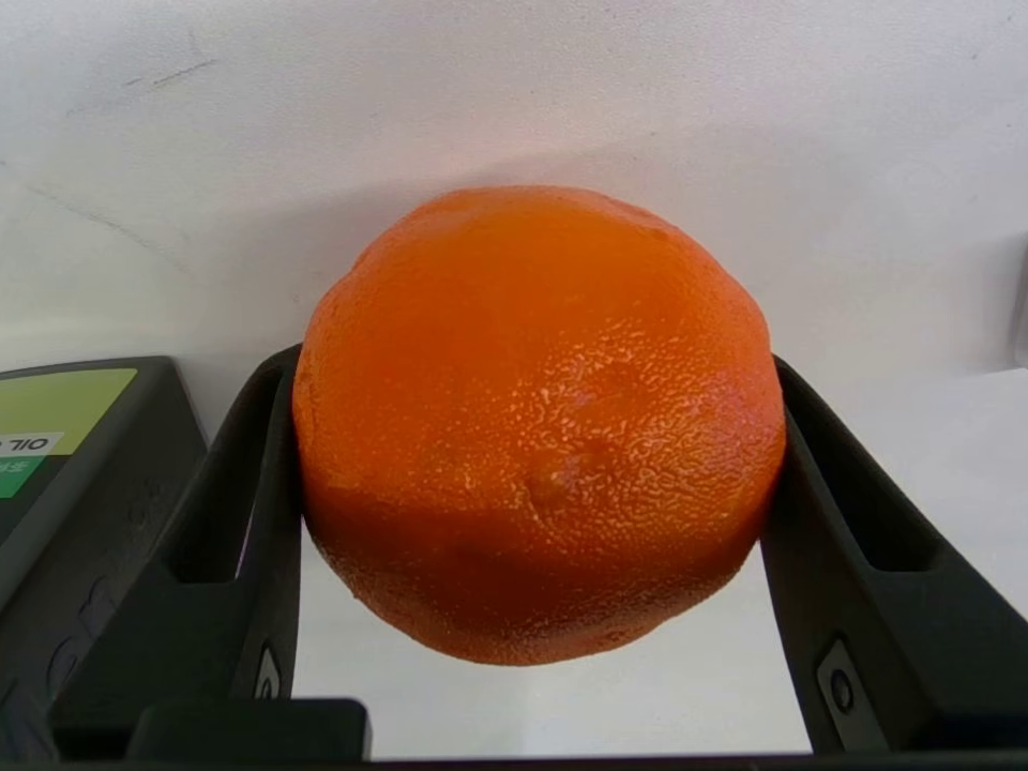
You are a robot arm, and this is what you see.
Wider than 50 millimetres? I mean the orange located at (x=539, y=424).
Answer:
yes
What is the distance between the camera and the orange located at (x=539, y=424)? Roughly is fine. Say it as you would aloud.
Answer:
eighty millimetres
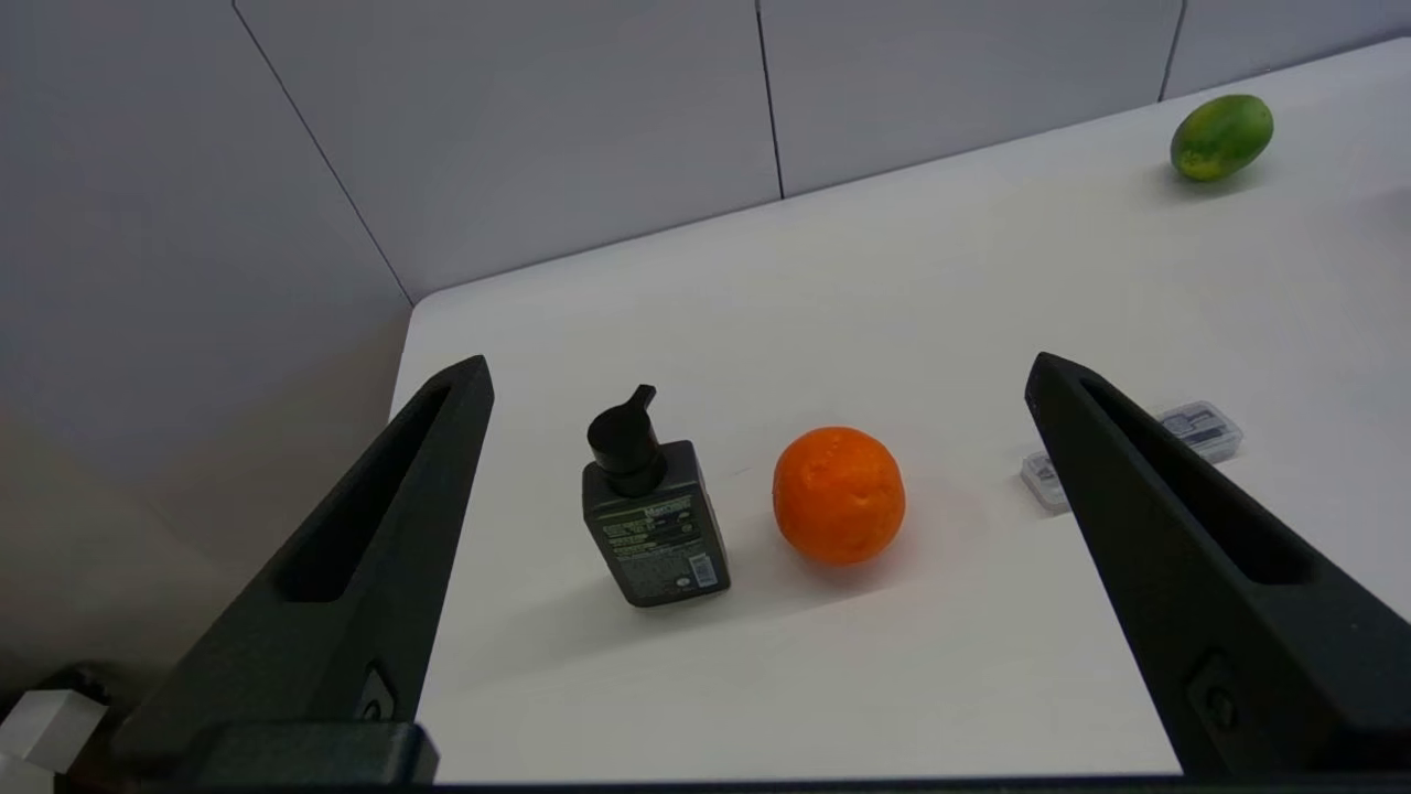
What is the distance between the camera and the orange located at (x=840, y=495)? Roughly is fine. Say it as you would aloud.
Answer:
three hundred eighty-two millimetres
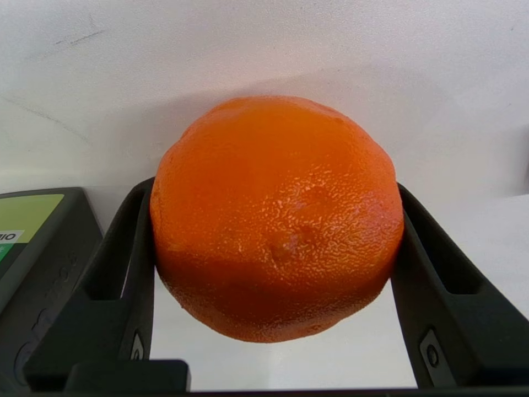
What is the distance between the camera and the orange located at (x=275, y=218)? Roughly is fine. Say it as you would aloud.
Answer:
seventy-nine millimetres
